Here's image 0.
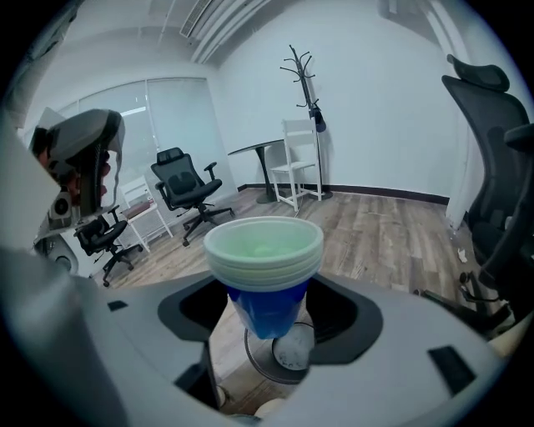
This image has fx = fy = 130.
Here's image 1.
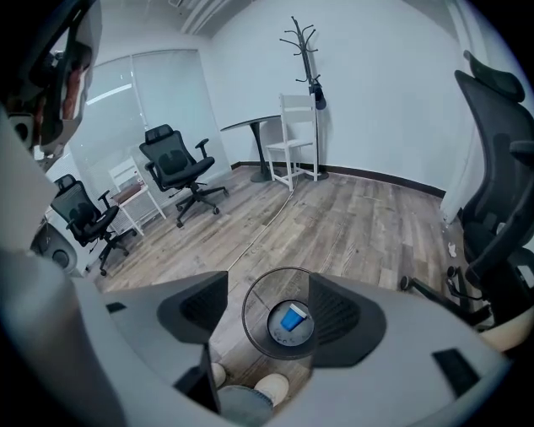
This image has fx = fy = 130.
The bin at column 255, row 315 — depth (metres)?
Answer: 0.44 meters
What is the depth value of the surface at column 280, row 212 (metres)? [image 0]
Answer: 1.29 meters
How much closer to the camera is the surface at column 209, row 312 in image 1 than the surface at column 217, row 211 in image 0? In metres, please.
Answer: 1.32 meters
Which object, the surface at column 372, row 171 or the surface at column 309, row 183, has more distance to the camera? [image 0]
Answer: the surface at column 309, row 183
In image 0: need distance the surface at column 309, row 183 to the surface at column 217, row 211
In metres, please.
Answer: 1.28 meters
